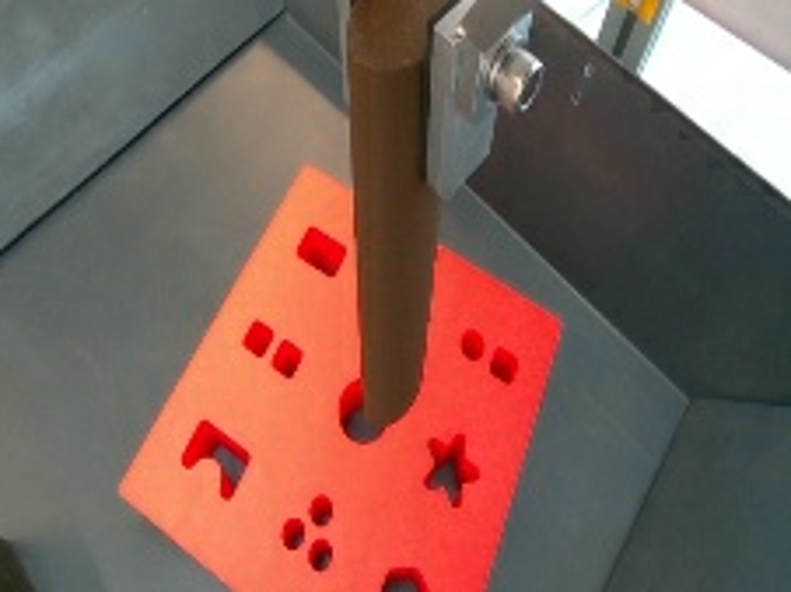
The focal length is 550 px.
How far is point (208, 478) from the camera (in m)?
0.358
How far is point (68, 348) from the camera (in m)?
0.440
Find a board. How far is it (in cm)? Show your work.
Location: (337, 390)
Endpoints: (201, 347), (503, 523)
Size in pixels = √((503 - 201)² + (523 - 347)²) = 350 px
Real size ≈ 22.8 cm
Distance = focal length · real size / size in pixels = 550 · 22.8 / 350 = 35.8 cm
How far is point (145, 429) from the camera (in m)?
0.417
